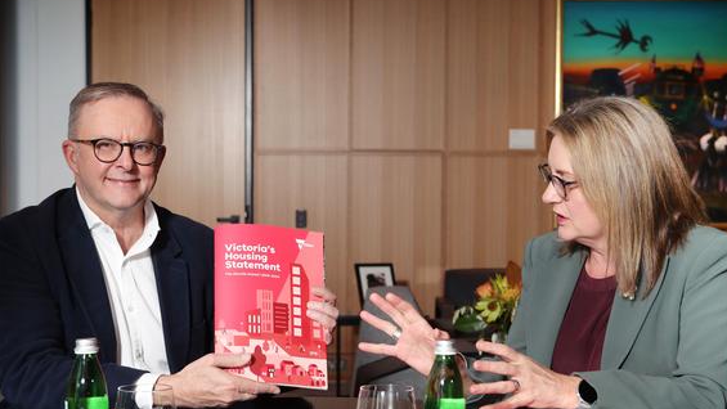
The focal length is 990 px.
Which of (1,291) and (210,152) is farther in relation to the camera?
(210,152)

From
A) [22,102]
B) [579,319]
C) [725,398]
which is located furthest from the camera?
[22,102]

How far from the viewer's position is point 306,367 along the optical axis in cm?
218

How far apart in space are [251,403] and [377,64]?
16.3ft

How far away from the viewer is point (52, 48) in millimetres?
6854

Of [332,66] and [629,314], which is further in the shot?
[332,66]

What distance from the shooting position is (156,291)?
2.65 meters

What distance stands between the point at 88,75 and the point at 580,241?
5.24 metres

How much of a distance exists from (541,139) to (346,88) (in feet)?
4.70

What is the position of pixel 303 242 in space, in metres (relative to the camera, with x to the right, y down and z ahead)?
(-0.13, 0.08, 2.16)

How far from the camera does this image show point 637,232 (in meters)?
2.29

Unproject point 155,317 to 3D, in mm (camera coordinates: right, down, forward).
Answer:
(-554, 300, 2626)

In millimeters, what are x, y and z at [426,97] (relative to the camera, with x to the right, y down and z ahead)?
(449, -765, 7024)

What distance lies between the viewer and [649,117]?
90.8 inches

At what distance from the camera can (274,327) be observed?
217 cm

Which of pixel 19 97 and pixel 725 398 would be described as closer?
pixel 725 398

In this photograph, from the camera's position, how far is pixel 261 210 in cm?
702

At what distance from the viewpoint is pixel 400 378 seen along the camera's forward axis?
3.68m

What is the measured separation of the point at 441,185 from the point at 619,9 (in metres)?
1.79

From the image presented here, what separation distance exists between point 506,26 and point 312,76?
1427 millimetres

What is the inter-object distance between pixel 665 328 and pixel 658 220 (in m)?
0.26

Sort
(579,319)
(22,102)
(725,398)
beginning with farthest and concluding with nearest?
(22,102)
(579,319)
(725,398)

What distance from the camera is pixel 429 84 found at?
23.0 ft
